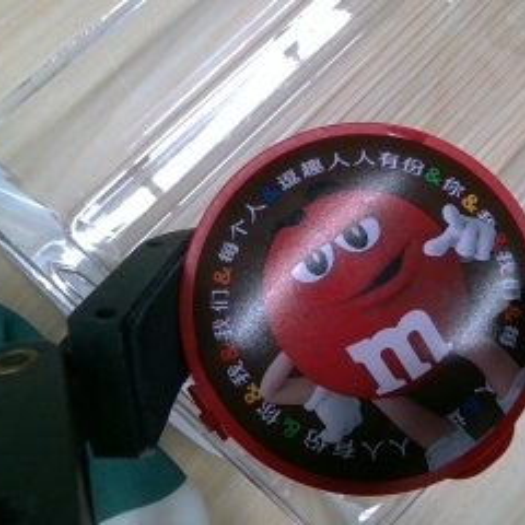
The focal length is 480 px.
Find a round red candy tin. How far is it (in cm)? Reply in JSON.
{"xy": [366, 300], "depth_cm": 7.9}
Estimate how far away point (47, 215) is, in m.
0.20
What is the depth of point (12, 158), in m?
0.20
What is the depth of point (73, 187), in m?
0.21
